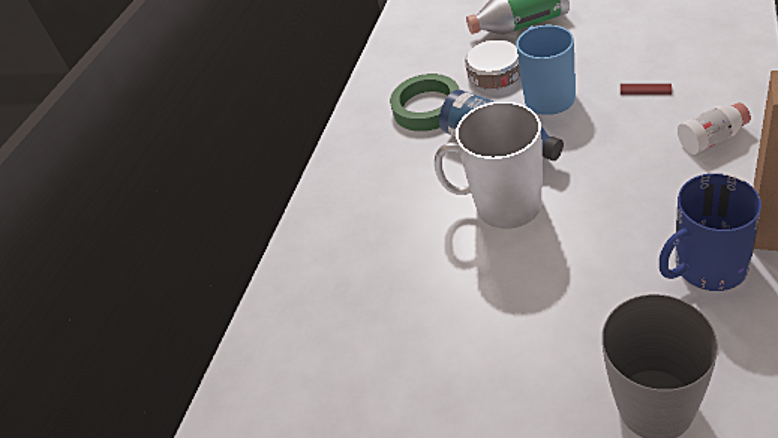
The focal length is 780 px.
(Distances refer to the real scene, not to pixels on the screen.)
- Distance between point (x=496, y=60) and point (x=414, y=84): 5.1 in
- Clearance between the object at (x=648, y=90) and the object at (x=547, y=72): 2.4 in
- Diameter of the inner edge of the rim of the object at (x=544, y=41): 2.9 in
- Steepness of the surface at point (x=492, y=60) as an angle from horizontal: 0°
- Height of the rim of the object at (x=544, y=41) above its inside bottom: 3.7 in
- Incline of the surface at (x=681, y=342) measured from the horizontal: 83°
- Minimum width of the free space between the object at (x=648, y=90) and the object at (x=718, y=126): 3.2 in
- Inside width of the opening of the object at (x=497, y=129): 3.7 in
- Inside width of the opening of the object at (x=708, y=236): 3.1 in
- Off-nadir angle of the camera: 44°
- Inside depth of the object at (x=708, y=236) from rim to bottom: 3.8 in
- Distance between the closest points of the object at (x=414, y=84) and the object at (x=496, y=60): 1.1 in
